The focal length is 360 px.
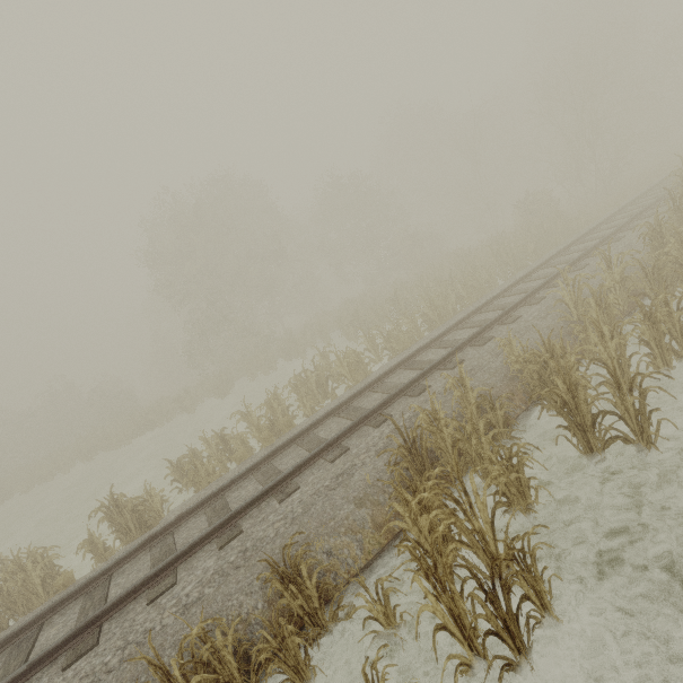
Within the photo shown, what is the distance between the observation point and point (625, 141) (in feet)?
75.1

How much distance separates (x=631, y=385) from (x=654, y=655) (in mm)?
2926

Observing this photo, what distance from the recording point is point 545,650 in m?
3.68

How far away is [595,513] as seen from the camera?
4.82 metres

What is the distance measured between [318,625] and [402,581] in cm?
129

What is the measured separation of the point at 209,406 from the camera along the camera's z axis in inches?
978

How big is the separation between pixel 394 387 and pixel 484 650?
6.21 meters

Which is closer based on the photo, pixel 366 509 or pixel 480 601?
pixel 480 601

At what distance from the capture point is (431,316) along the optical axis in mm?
14278

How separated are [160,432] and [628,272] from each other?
26.4 meters

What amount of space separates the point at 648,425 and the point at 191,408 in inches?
938

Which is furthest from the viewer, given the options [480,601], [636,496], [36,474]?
[36,474]

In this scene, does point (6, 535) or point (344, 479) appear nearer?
point (344, 479)

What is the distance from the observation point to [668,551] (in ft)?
13.1

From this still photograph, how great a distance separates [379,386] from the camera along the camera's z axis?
976 cm

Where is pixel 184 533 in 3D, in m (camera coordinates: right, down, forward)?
(-3.20, 3.91, 7.21)

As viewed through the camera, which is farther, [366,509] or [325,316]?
[325,316]

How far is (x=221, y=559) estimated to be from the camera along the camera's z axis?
5.82 m

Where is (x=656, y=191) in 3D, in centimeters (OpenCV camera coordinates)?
(1458, -695, 1719)

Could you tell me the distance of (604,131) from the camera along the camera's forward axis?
23.1 m

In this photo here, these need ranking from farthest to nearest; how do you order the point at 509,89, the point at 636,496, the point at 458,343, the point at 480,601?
the point at 509,89 > the point at 458,343 > the point at 636,496 > the point at 480,601
